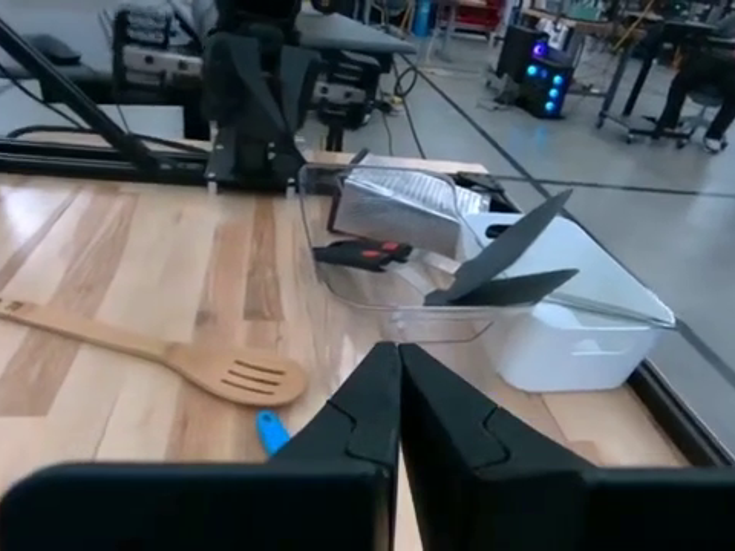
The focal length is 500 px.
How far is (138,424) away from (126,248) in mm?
249

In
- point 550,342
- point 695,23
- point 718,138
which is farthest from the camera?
point 718,138

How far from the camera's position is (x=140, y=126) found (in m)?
0.85

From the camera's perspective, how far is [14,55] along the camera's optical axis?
1.855 ft

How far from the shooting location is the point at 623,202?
3.40 metres

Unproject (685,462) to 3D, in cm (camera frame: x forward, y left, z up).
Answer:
(40.3, -25.4, -15.0)

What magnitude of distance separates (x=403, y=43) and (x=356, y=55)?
813 mm

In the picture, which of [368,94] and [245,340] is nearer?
[368,94]

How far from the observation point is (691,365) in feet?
6.66

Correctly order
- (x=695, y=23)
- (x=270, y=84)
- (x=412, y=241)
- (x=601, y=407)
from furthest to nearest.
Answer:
(x=695, y=23) > (x=412, y=241) > (x=601, y=407) > (x=270, y=84)

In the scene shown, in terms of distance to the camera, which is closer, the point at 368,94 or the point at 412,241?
the point at 368,94

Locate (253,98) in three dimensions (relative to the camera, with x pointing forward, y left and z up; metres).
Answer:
(0.305, 0.071, 0.109)

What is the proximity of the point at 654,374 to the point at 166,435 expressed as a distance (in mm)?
422

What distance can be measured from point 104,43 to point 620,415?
1.11 metres

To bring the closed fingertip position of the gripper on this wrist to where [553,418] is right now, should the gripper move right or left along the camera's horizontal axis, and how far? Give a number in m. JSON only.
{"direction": "right", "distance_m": 0.149}

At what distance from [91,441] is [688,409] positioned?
0.47 meters

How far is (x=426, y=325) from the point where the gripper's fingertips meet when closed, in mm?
247

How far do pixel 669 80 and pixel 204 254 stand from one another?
5.89 m

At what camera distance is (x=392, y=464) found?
6.2cm

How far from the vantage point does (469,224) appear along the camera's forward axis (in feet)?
1.79

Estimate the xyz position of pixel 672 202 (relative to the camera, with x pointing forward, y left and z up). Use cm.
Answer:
(352.4, -212.8, 50.8)

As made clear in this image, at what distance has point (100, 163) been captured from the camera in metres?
0.67

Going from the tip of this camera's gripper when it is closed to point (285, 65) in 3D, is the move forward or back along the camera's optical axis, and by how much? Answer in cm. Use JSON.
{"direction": "forward", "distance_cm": 21.3}

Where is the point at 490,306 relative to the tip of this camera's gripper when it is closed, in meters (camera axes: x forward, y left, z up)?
(0.244, -0.079, -0.003)

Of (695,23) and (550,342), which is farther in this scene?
(695,23)

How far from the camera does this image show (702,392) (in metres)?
1.89

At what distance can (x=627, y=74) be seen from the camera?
4953 millimetres
